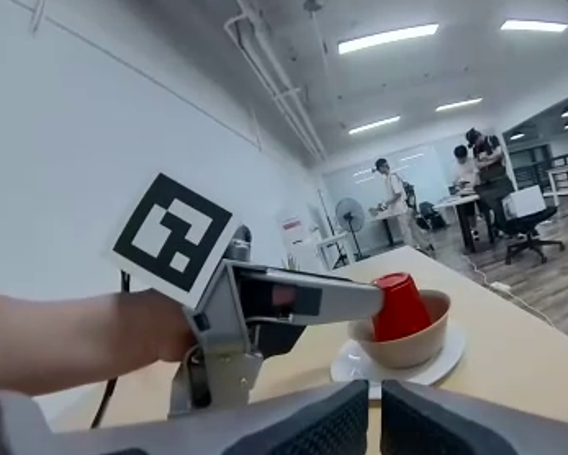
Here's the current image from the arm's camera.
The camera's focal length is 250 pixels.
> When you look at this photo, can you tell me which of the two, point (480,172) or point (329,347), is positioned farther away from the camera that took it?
I'd go with point (480,172).
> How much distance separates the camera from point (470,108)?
Somewhere near 4.20 metres.
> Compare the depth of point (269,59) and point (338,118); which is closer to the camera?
Point (269,59) is in front.
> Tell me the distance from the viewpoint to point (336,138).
5.56 metres from the camera.
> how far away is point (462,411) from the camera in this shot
Around 0.05 metres.
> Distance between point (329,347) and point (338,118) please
5.82 metres or so.
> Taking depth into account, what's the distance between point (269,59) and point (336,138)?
It's about 3.32 metres.
